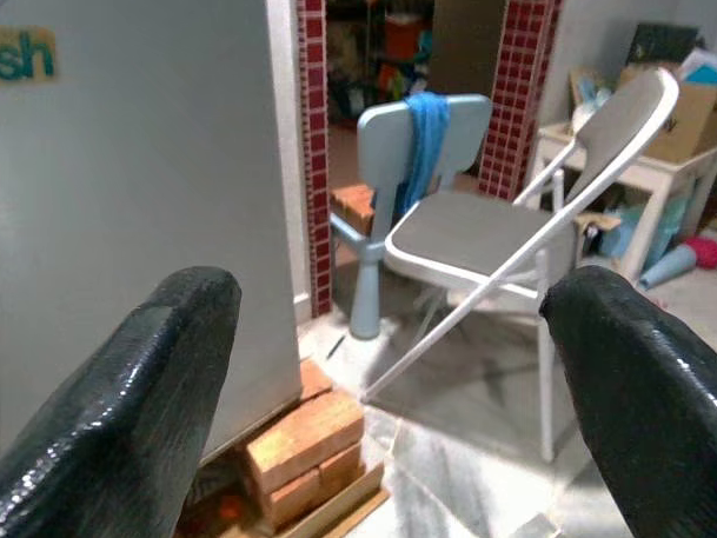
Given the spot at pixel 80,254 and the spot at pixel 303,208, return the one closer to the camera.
The nearer one is the spot at pixel 80,254.
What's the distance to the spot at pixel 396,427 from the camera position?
I'd estimate 107.0 cm.
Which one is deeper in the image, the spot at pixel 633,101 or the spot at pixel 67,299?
Looks like the spot at pixel 633,101.
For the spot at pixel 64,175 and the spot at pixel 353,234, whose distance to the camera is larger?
Farther: the spot at pixel 353,234
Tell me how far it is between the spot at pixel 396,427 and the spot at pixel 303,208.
roughly 58.3 cm
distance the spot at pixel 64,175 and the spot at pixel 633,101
approx 88.8 cm
